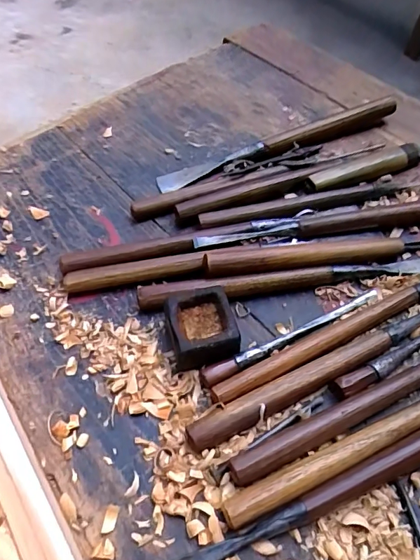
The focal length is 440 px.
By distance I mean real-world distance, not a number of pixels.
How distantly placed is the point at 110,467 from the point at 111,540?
0.130ft

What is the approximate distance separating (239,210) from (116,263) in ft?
0.37

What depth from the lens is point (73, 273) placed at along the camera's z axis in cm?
34.5

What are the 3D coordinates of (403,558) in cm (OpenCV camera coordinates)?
(10.6, 15.3, 24.2)

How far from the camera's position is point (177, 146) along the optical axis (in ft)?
1.44

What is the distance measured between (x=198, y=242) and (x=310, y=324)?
0.360 feet

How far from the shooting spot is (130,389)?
0.30 meters

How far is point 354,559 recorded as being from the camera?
0.24 metres

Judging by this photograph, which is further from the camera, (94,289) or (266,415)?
(94,289)

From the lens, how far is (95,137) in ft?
1.51

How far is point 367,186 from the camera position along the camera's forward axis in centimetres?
39.1

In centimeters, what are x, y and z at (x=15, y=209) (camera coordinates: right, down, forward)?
(-17.7, -6.5, 40.4)

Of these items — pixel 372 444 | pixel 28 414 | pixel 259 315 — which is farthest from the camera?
pixel 259 315

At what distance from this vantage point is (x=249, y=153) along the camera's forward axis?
0.42 meters

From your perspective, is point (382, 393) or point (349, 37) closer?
point (382, 393)

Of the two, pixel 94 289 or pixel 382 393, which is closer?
pixel 382 393

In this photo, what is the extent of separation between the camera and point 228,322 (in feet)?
0.99

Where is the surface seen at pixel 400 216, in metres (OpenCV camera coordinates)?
(0.160, -0.053, 0.369)

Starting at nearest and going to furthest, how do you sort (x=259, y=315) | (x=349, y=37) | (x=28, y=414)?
(x=28, y=414) → (x=259, y=315) → (x=349, y=37)

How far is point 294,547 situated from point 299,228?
0.23 metres

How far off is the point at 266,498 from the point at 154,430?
8.2 centimetres

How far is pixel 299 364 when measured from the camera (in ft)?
0.98

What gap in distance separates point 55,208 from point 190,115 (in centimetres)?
17.3
